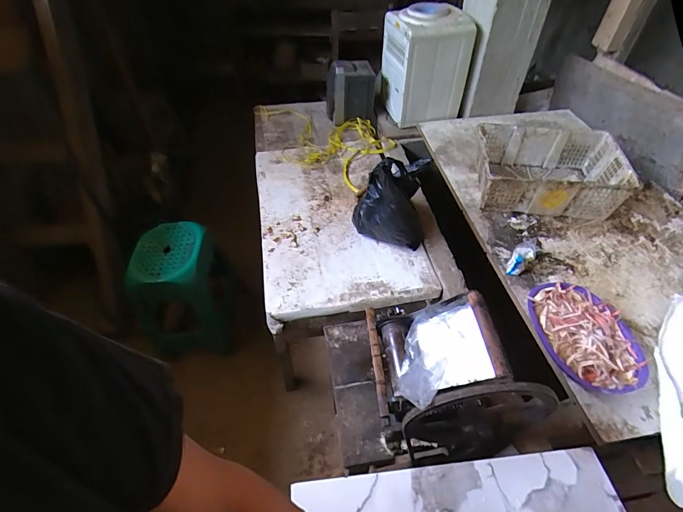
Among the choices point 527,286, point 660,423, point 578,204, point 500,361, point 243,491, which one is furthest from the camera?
point 578,204

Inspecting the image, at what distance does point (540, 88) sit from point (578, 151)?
77.5 centimetres

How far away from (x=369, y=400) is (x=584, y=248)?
87.3 cm

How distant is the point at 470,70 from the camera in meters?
1.580

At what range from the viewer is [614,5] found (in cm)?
152.0

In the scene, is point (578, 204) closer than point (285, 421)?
Yes

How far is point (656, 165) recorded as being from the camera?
1411 millimetres

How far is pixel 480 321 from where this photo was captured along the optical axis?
650 mm

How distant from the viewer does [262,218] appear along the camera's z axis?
1.332m

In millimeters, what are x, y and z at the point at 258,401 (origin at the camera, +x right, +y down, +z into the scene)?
(-335, 585, 1457)

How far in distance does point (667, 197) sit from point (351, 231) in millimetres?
1181

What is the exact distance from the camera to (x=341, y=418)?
839 millimetres

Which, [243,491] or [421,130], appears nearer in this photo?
[243,491]

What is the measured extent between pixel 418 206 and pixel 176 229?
911 mm

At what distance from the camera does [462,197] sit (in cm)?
135.1

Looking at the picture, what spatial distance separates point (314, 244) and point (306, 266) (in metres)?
0.103

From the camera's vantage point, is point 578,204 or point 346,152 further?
point 346,152

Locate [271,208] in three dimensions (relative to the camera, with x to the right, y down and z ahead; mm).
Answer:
(-261, -179, 1353)

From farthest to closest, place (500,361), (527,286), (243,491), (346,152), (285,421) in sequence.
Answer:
(346,152) > (285,421) > (527,286) > (500,361) > (243,491)

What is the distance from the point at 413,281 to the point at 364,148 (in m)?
0.767

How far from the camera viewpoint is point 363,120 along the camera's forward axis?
5.501 ft

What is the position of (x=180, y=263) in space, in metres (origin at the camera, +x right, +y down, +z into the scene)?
(-0.558, 0.026, 1.256)

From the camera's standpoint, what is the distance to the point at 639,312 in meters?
1.007
